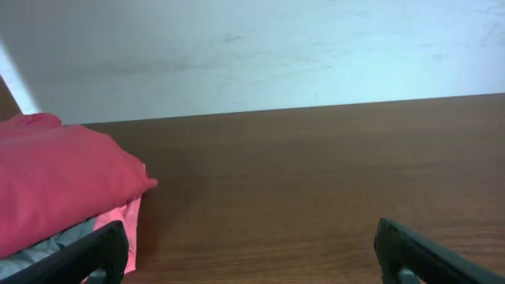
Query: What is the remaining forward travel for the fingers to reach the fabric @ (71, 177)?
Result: 12.9 cm in the pointing direction.
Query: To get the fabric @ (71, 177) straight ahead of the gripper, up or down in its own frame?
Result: Move the gripper down.
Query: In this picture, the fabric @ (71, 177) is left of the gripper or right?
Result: My answer: left.
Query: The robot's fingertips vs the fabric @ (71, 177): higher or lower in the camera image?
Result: In the camera image, the robot's fingertips appear lower than the fabric @ (71, 177).
